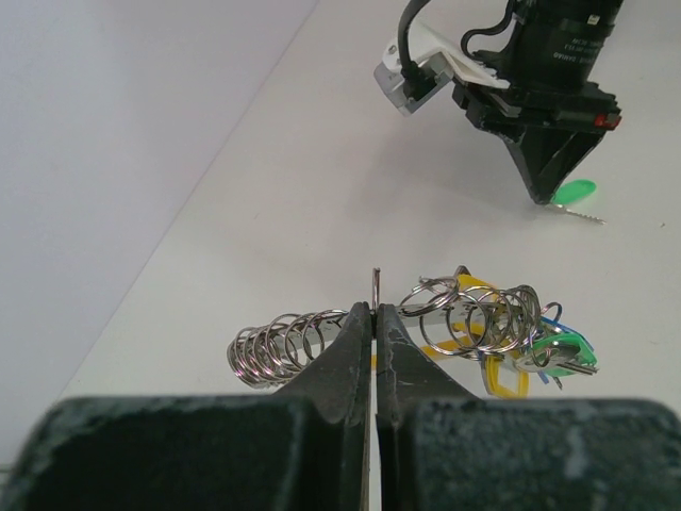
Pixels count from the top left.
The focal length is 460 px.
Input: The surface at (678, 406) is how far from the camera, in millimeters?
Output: 288mm
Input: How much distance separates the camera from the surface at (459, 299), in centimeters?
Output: 15.1cm
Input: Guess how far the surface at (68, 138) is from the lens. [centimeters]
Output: 62.2cm
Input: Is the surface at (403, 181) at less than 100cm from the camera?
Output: Yes
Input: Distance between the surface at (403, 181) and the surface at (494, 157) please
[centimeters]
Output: 10.3cm
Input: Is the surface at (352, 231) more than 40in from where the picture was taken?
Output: No
